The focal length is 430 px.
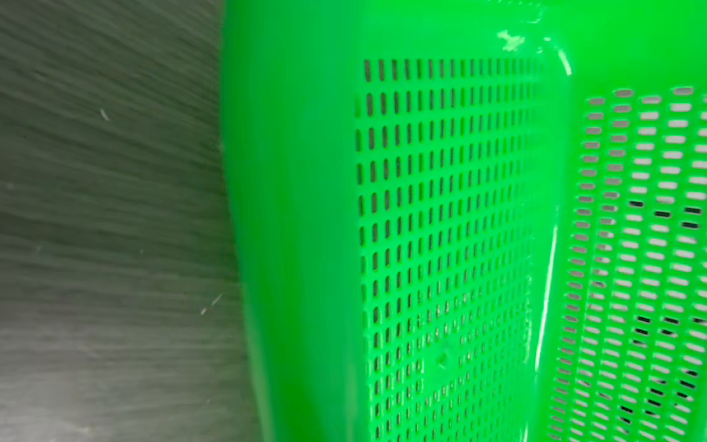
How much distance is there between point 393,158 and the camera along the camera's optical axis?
168 mm

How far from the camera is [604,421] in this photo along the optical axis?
0.268 meters

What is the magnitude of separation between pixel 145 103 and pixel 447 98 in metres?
0.120

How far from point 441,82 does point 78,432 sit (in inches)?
6.71

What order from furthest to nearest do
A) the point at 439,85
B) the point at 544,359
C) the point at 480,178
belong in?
the point at 544,359, the point at 480,178, the point at 439,85

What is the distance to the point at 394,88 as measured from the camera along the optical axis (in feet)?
0.532

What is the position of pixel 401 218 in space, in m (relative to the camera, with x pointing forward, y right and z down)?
(0.175, 0.019, -0.001)

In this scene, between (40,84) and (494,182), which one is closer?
(40,84)

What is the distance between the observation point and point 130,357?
0.403ft

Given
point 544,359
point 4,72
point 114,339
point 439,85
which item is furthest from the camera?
point 544,359

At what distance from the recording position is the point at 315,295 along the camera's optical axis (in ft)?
0.189

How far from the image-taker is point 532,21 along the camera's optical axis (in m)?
0.204

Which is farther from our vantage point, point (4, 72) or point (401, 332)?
point (401, 332)

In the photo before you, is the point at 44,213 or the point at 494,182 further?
the point at 494,182

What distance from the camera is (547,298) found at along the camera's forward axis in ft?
0.907

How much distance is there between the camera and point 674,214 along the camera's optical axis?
0.234m

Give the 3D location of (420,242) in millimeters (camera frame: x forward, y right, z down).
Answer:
(187, 29, 9)

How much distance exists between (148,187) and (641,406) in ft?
0.949

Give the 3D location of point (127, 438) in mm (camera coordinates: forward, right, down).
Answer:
(126, -70, 63)

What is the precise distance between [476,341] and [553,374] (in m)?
0.089

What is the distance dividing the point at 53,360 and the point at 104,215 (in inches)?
1.49

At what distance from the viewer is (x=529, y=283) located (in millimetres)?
259

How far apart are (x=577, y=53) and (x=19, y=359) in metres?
0.269
